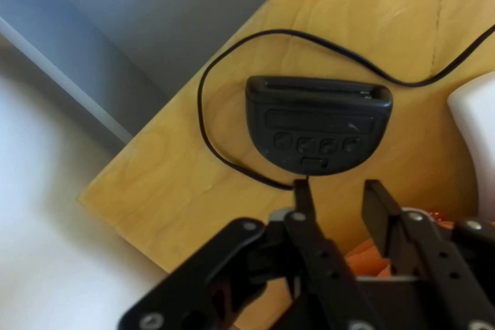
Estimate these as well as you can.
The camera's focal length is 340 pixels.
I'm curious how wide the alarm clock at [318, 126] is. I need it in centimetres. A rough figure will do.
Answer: 9
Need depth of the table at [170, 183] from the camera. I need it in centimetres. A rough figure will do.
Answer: 28
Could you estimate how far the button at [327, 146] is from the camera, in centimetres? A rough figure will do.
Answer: 22
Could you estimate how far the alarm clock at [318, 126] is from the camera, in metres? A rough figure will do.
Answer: 0.22
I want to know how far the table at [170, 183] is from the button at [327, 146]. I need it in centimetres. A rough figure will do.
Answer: 14
